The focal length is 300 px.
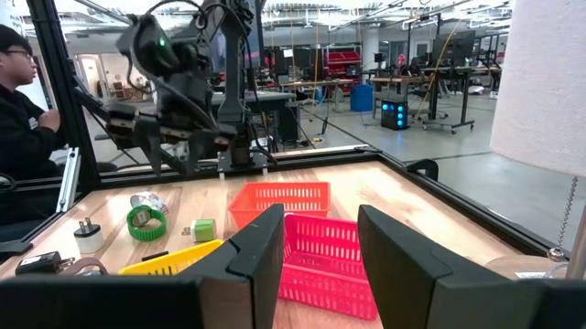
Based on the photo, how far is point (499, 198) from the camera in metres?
2.334

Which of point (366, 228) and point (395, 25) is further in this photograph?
point (395, 25)

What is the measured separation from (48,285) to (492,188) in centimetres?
301.1

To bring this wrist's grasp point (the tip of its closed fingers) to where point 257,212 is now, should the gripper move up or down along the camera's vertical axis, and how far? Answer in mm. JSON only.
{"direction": "down", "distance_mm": 51}

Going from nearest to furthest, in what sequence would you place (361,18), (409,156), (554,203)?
(554,203)
(409,156)
(361,18)

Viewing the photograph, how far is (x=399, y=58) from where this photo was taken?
4.256m

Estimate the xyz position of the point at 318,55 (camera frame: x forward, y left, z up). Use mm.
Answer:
(3976, -333, 1490)

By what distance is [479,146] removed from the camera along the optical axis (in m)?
3.392

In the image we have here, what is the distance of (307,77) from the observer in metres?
4.058

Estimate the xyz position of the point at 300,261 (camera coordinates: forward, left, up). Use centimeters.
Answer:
(40.7, -1.0, -13.1)

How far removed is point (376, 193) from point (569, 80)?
420 mm

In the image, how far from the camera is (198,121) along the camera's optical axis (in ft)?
1.403

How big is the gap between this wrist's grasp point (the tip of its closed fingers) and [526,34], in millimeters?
239

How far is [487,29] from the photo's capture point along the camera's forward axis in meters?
4.086

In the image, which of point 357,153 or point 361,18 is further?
point 361,18

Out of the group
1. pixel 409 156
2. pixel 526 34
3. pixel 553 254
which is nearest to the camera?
pixel 526 34

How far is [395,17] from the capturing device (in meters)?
4.250

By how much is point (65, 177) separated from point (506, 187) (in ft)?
9.766

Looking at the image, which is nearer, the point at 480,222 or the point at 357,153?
the point at 480,222

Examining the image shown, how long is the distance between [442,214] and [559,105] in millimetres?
331

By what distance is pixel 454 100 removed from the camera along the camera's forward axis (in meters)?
4.860

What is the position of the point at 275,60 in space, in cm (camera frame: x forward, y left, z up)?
(368.3, 22.6, 131.2)

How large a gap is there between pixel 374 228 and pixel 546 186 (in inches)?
125.91

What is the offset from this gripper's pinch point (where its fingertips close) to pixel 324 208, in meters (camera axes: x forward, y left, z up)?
(0.385, -0.041, -0.052)

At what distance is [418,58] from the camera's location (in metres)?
4.113

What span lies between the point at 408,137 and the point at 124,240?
12.917ft

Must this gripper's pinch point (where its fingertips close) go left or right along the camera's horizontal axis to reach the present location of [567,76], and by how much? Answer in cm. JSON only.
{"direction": "right", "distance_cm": 17.7}
